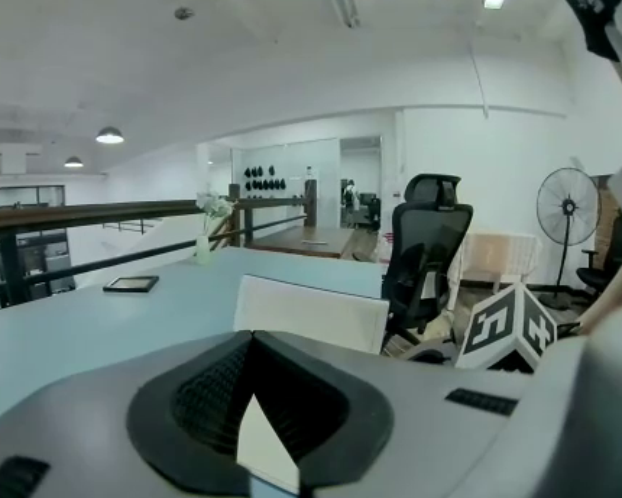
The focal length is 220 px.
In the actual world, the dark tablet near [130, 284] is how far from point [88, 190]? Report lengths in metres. 7.00
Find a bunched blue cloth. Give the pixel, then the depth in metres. not in view
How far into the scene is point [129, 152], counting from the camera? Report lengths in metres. 3.79
